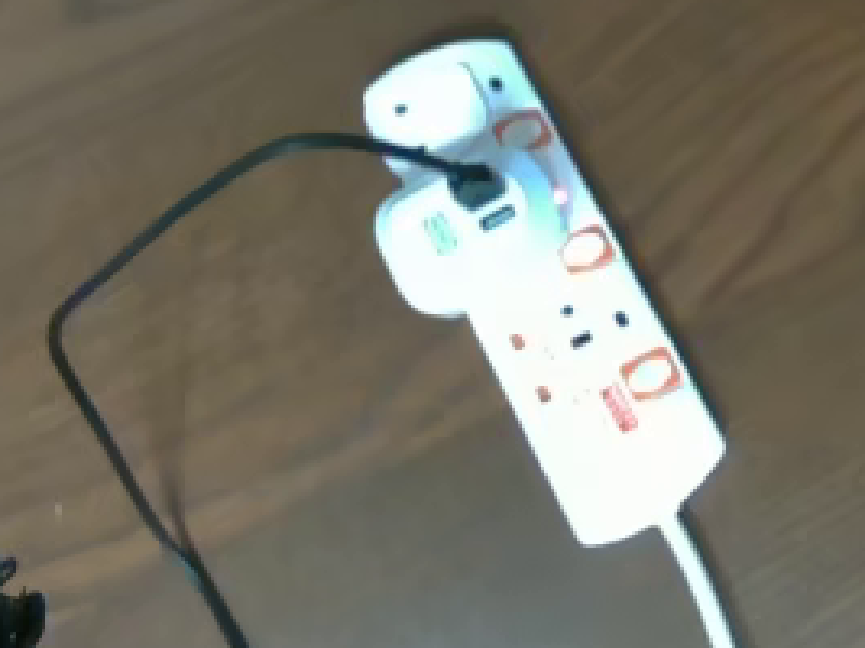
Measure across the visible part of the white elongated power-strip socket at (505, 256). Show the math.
Real span ≈ 20.6 cm
Endpoints: (401, 67), (654, 527)
Span in pixels = sqrt((654 - 401)^2 + (527 - 67)^2) = 525 px
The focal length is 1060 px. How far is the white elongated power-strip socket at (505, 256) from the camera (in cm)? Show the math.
Distance = focal length * real span / span in pixels = 1060 * 20.6 / 525 = 41.6 cm
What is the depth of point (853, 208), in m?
0.425
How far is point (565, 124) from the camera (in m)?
0.452
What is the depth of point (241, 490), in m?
0.437
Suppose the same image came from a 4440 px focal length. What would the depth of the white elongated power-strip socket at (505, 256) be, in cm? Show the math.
Distance = focal length * real span / span in pixels = 4440 * 20.6 / 525 = 174.2 cm
